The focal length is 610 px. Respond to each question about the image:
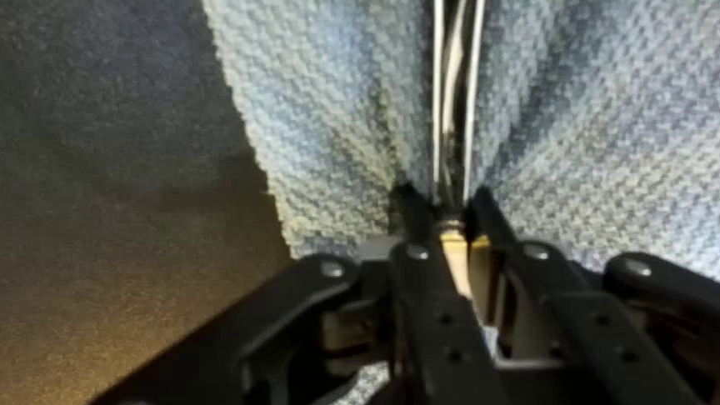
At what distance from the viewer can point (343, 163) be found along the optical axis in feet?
0.514

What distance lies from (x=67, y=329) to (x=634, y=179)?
17.2 centimetres

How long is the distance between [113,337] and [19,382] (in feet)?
0.132

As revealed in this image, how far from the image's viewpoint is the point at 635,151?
0.160 meters

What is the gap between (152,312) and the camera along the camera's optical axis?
0.185m

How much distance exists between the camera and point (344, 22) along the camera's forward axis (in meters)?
0.143

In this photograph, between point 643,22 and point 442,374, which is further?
point 643,22

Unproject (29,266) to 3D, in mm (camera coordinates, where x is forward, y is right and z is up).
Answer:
(183, -101, -19)

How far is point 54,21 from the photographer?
0.509 ft

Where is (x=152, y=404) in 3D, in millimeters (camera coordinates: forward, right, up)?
(86, -29, -28)

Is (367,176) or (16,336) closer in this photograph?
(367,176)

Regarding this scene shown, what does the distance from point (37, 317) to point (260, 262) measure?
3.01 inches

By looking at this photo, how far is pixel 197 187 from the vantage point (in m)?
0.169

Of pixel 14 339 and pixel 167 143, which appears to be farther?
pixel 14 339

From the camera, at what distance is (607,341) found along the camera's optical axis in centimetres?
9.5

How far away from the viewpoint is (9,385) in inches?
7.84

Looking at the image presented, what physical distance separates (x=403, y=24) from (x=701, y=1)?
7.1cm
